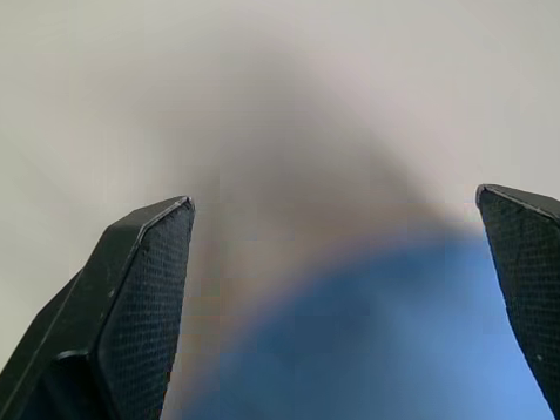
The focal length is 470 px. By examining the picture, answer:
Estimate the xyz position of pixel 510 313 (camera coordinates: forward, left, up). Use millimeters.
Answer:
(90, -45, -20)

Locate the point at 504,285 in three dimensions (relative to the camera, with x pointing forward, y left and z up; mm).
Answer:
(92, -45, -15)

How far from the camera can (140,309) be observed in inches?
2.80

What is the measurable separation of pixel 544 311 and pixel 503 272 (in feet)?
0.056

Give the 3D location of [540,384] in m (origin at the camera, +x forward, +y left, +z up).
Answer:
(0.079, -0.044, -0.030)

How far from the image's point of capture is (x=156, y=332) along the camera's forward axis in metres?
0.078

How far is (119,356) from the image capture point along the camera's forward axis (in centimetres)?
6.4

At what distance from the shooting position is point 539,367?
0.258 ft

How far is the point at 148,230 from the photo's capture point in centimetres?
7.7

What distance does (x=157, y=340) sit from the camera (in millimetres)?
78

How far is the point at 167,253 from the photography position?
0.281ft

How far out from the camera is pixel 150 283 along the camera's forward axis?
0.076m

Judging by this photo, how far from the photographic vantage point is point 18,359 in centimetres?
5.9
